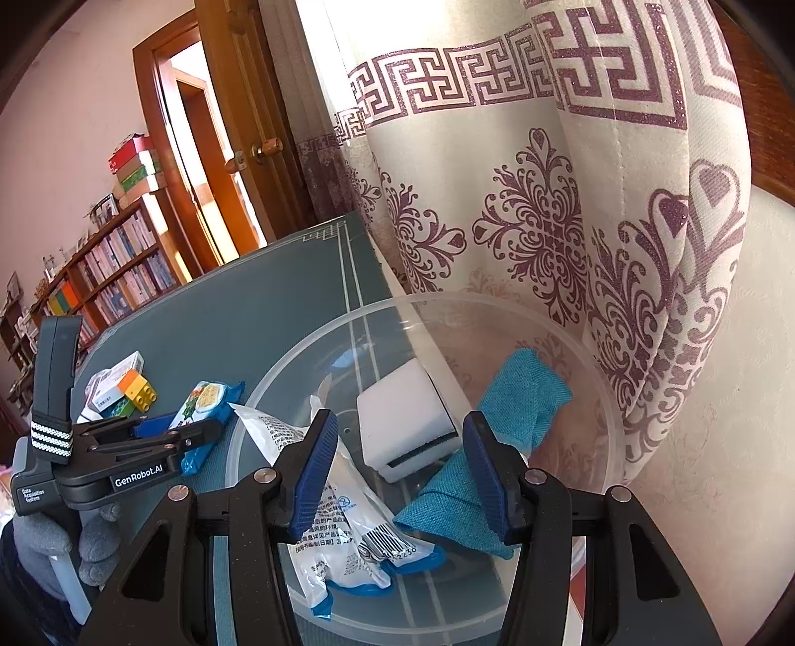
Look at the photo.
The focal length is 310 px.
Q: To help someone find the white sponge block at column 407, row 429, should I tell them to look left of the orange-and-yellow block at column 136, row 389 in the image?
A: no
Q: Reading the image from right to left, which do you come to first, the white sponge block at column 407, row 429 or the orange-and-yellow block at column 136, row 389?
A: the white sponge block
